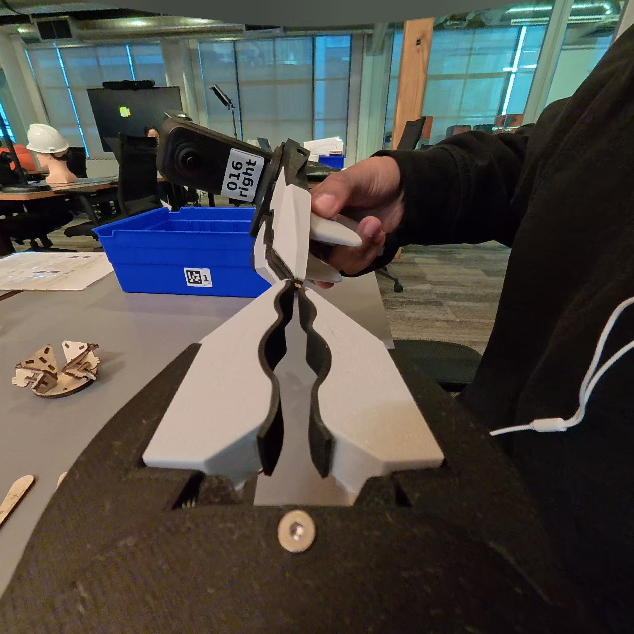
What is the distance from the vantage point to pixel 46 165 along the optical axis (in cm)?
224.2

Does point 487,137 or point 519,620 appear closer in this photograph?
point 519,620

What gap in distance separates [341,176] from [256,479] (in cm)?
22.3

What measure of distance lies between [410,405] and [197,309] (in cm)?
41.4

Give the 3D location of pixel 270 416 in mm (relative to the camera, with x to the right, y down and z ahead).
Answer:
(-11, 23, 73)

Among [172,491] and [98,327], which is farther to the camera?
[98,327]

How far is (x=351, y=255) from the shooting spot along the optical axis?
25.5cm

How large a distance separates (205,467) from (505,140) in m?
0.408

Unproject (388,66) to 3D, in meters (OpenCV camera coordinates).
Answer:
(1.103, -3.949, 5.023)

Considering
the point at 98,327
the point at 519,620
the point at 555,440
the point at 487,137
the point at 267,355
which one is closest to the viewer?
the point at 519,620

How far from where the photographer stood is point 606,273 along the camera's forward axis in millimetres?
173

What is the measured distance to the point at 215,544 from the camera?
48 millimetres

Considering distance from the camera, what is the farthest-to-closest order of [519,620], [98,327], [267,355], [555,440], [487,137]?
[98,327]
[487,137]
[555,440]
[267,355]
[519,620]

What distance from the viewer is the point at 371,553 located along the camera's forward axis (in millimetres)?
48

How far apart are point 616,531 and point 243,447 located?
16.3cm

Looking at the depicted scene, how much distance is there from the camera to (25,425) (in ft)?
0.814

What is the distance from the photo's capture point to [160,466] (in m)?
0.062

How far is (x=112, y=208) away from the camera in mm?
2704

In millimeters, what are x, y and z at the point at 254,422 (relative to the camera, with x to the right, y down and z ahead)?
(-15, 24, 71)

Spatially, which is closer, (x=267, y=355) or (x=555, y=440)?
(x=267, y=355)

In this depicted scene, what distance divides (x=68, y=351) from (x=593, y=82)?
1.646 feet

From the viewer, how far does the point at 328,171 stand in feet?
5.310

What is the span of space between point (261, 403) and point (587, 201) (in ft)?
0.756
